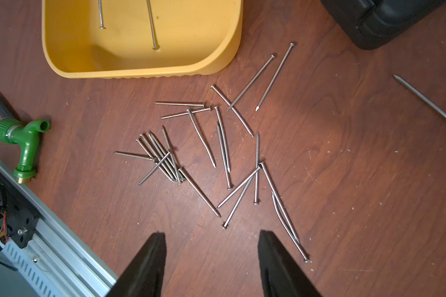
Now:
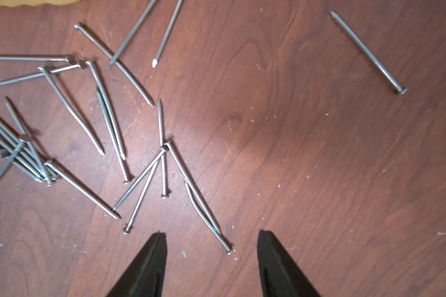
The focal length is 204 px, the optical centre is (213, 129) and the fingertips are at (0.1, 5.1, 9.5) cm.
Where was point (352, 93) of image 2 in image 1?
[420, 135]
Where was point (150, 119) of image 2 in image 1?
[249, 145]
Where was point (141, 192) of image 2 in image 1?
[238, 198]
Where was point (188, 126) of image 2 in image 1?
[277, 152]
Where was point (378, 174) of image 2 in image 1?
out of view
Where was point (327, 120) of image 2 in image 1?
[397, 156]
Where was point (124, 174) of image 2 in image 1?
[227, 183]
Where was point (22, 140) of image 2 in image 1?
[168, 153]
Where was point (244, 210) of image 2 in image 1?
[320, 226]
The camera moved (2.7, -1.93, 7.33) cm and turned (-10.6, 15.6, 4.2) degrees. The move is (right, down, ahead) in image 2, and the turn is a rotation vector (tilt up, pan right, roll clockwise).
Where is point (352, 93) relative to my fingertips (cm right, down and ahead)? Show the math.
In image 1: (420, 135)
Lens distortion: small
Corrected for the turn = (420, 135) rotated by (10.6, -15.6, -4.2) degrees = (331, 89)
Disparity in x = 331 - 352 = -21 px
Pixels from centre = 331 - 213 = 118 px
Depth = (focal length × move right - pixels from centre × move ahead) / disparity = (204 × 2.7 - 118 × 7.33) / (-21) = (550.8 - 864.94) / (-21) = -314.14 / (-21) = 15.0 cm
Right of the camera ≈ 10.3 cm
Down from the camera ≈ -2.5 cm
From the fingertips = (right, down, depth) - fingertips = (10.3, -2.5, 15.0) - (0.1, 5.1, 9.5) = (10.2, -7.6, 5.5) cm
Between the fingers? no
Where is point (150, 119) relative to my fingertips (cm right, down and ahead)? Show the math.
In image 1: (249, 145)
Lens distortion: small
Corrected for the turn = (249, 145) rotated by (10.6, -15.6, -4.2) degrees = (193, 106)
Disparity in x = 193 - 150 = 43 px
Pixels from centre = 193 - 213 = -20 px
Depth = (focal length × move right - pixels from centre × move ahead) / disparity = (204 × 2.7 - (-20) × 7.33) / 43 = (550.8 - (-146.6)) / 43 = 697.4 / 43 = 16.2 cm
Right of the camera = (x - centre x) × depth / focal length = (150 - 213) × 16.2 / 204 = -5.0 cm
Down from the camera = (y - centre y) × depth / focal length = (119 - 129) × 16.2 / 204 = -0.8 cm
From the fingertips = (right, down, depth) - fingertips = (-5.0, -0.8, 16.2) - (0.1, 5.1, 9.5) = (-5.1, -5.9, 6.7) cm
Between the fingers? no
